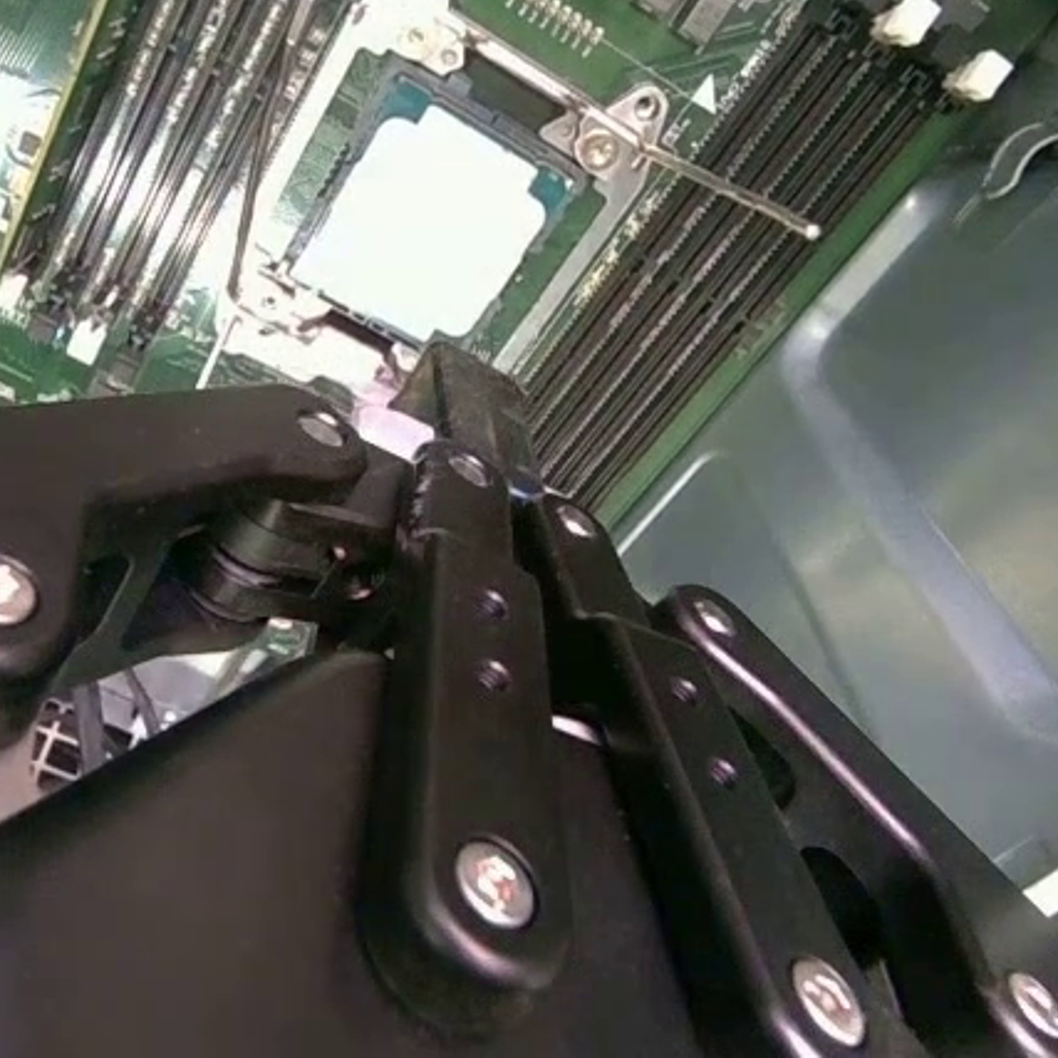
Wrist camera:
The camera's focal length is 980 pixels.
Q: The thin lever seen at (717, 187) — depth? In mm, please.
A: I'd estimate 222 mm.
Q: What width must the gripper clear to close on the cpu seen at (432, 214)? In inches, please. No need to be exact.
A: About 2 in across.
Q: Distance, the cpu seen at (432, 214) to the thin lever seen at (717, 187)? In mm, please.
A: roughly 65 mm
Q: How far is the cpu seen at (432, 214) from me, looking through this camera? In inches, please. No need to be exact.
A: Close to 9 in.
